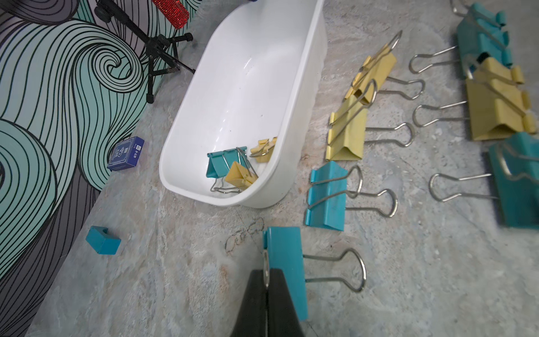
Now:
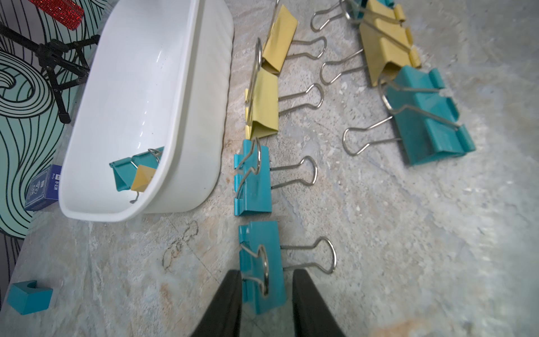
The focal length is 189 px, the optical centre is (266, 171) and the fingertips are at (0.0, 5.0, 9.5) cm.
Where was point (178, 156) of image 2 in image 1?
[277, 164]
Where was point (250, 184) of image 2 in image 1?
[332, 202]
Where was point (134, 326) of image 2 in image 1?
[191, 292]
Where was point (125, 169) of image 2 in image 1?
[218, 160]
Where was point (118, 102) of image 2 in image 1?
[210, 99]
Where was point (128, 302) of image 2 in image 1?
[188, 270]
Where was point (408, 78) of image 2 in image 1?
[523, 145]
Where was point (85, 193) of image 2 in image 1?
[178, 171]
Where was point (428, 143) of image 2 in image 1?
[536, 214]
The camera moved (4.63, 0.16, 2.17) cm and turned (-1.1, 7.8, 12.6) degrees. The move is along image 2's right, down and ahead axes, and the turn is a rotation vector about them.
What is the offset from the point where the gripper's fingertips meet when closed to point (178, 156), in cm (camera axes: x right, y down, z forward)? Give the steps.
In image 1: (277, 164)
Lens distortion: small
Without the rotation = (277, 164) rotated by (1.1, -7.8, -12.6) degrees = (249, 161)
Parallax in x = 249 - 178 = 71 px
Pixels from centre = 249 - 266 = -17 px
Depth = (focal length · move right - pixels from centre · move ahead) / parallax = (189 · 4.63 - (-17) · 2.17) / 71 = (875.07 - (-36.89)) / 71 = 911.96 / 71 = 12.8 cm
Right of the camera = (x - centre x) · depth / focal length = (178 - 266) · 12.8 / 189 = -6.0 cm
Down from the camera = (y - centre y) · depth / focal length = (156 - 171) · 12.8 / 189 = -1.0 cm
From the fingertips = (right, down, depth) - fingertips = (-6.0, -1.0, 12.8) - (0.0, 5.0, 9.5) = (-6.0, -6.0, 3.3) cm
If I closed now, would that point be between the fingertips? no
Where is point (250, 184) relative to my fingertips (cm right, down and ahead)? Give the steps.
In image 1: (332, 202)
Lens distortion: small
Without the rotation = (332, 202) rotated by (1.1, -7.8, -12.6) degrees = (309, 185)
Parallax in x = 309 - 250 = 59 px
Pixels from centre = 309 - 266 = 43 px
Depth = (focal length · move right - pixels from centre · move ahead) / parallax = (189 · 4.63 - 43 · 2.17) / 59 = (875.07 - 93.31) / 59 = 781.76 / 59 = 13.3 cm
Right of the camera = (x - centre x) · depth / focal length = (250 - 266) · 13.3 / 189 = -1.1 cm
Down from the camera = (y - centre y) · depth / focal length = (184 - 171) · 13.3 / 189 = 0.9 cm
From the fingertips = (right, down, depth) - fingertips = (-1.1, 0.9, 13.3) - (0.0, 5.0, 9.5) = (-1.1, -4.1, 3.8) cm
If I closed now, would that point be between the fingertips? no
